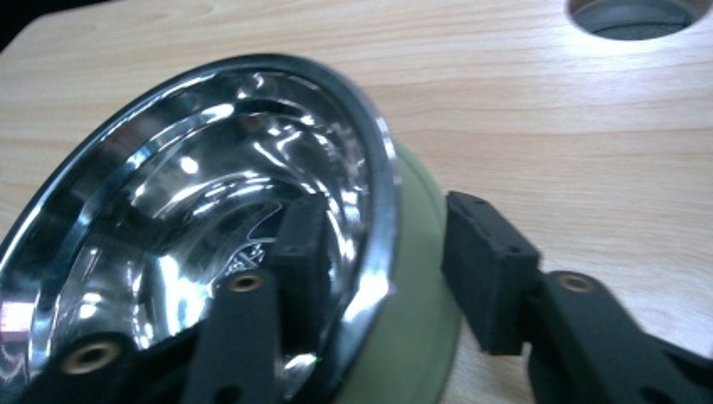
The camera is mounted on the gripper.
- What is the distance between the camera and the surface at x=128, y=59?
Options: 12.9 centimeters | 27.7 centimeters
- 27.7 centimeters
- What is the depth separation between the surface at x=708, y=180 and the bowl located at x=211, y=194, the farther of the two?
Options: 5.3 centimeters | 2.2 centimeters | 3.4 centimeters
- 5.3 centimeters
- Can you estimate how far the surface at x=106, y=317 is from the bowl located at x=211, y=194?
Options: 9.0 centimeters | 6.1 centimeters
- 6.1 centimeters
